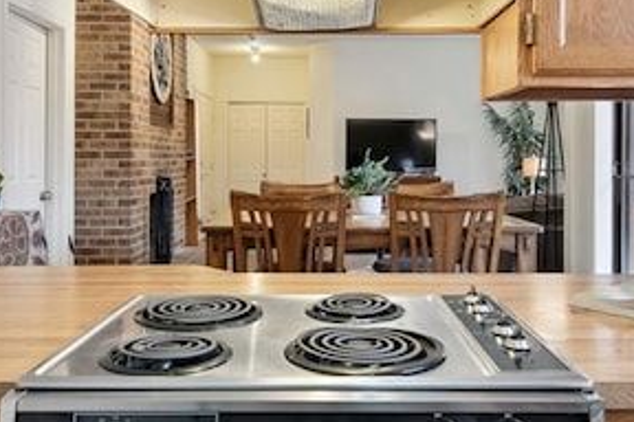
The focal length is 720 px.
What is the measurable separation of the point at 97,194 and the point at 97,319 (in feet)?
12.1

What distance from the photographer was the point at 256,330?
1.19m

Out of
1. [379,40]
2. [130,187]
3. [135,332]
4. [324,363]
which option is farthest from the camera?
[379,40]

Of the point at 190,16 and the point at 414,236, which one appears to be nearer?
the point at 190,16

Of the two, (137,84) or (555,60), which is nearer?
(555,60)

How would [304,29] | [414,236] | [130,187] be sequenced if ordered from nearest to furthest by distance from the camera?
[304,29] < [414,236] < [130,187]

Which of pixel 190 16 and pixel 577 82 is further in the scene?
pixel 190 16

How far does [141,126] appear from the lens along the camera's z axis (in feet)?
16.7

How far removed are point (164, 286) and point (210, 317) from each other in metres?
0.40

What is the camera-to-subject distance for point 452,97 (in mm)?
7489

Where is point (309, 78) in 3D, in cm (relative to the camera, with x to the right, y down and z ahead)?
(-10, -158, 837)

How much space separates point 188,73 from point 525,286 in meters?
5.97

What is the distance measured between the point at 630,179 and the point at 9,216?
10.4 ft

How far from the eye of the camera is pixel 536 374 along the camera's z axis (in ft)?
3.06

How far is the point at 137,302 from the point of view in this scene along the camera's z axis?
140 centimetres

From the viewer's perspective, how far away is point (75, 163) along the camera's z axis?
15.7 feet

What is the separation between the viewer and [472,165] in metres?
7.54

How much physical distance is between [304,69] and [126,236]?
448 centimetres

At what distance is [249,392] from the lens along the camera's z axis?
2.92 feet

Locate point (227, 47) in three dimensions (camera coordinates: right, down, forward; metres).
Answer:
(-1.02, -1.87, 8.04)

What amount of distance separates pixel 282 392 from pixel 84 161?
4.22 metres

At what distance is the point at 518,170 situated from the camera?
23.9 ft

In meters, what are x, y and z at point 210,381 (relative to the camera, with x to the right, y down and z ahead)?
(-0.13, 0.21, 0.91)
